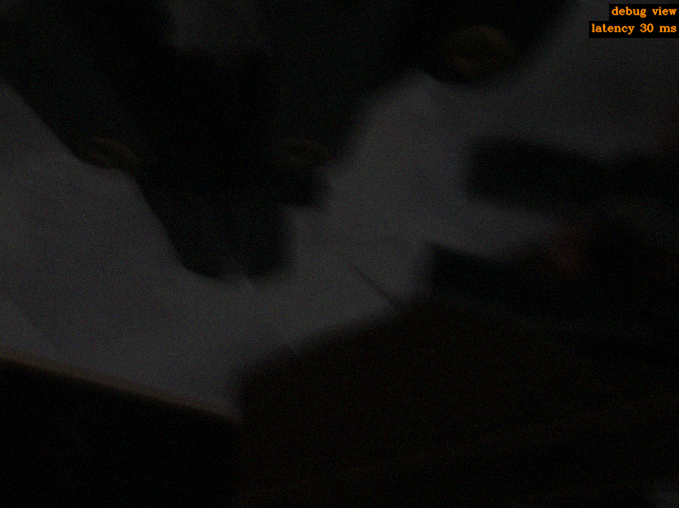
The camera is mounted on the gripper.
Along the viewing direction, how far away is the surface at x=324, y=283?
Around 0.385 meters.
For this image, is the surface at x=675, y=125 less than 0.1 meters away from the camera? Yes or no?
No.
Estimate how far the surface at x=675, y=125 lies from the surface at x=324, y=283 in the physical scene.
Around 0.237 meters.
